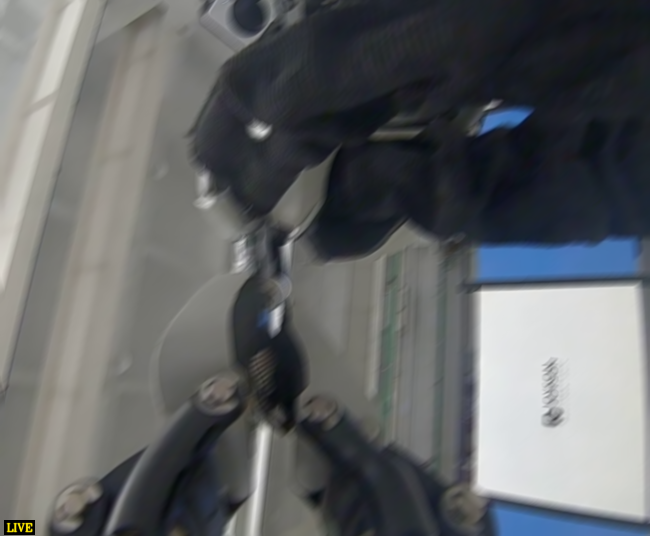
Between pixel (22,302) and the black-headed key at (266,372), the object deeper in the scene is pixel (22,302).
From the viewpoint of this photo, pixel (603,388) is 2.5 m away.
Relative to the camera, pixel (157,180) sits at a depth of 4.5 m.
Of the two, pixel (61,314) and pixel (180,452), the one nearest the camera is pixel (180,452).
